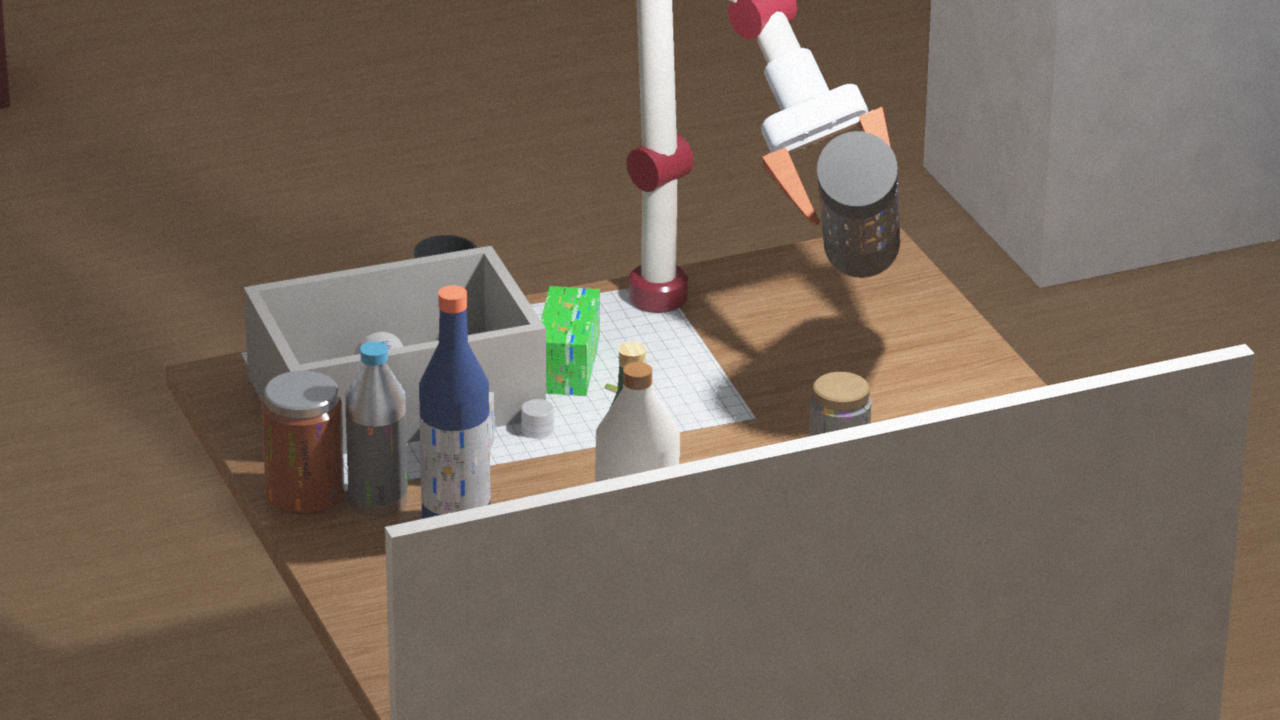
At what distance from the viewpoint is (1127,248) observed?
6.89m

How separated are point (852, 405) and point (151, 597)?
1.64 metres

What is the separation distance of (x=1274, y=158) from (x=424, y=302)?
2.21 m

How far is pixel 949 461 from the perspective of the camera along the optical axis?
452.4 cm

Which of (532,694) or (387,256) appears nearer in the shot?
(532,694)

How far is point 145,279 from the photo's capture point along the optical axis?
6.87 metres

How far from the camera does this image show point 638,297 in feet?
17.13

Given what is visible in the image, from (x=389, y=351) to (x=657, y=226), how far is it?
42.9 cm

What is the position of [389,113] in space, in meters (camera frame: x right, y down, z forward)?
(-0.422, -0.415, 7.350)

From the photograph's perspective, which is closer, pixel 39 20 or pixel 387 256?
pixel 387 256

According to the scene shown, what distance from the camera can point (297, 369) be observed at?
487.7cm

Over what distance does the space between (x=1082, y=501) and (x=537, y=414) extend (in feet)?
2.25

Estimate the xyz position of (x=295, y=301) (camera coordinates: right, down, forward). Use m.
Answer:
(-0.399, -0.068, 5.050)

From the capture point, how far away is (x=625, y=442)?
4.52 meters

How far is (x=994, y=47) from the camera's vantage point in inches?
269.59

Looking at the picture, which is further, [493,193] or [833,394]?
[493,193]

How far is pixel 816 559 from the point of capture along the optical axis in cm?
452.0

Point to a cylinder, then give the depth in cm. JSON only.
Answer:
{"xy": [537, 418], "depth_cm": 496.7}
